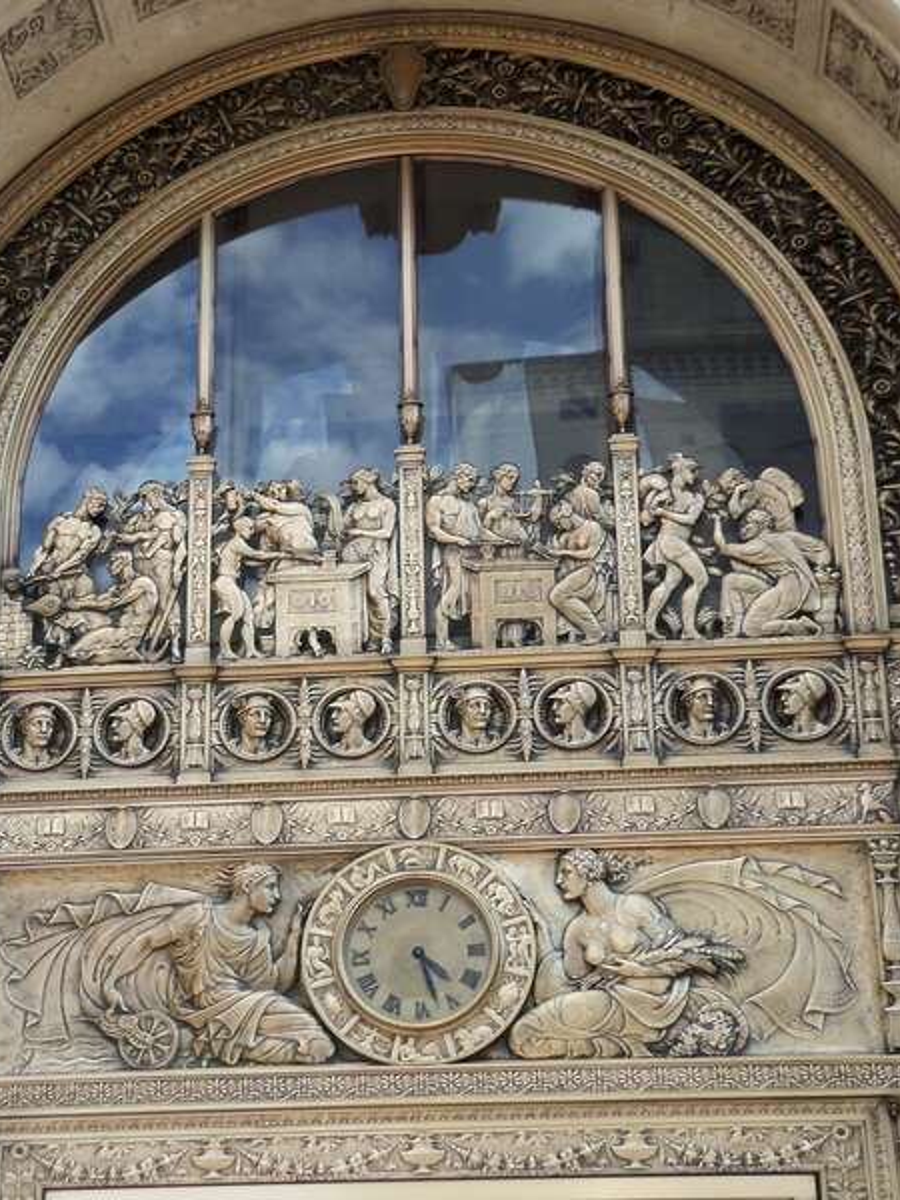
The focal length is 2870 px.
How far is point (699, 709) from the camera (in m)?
12.622
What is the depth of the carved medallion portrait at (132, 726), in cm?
1286.3
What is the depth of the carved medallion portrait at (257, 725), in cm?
1282.2
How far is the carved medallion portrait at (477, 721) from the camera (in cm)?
1274.5
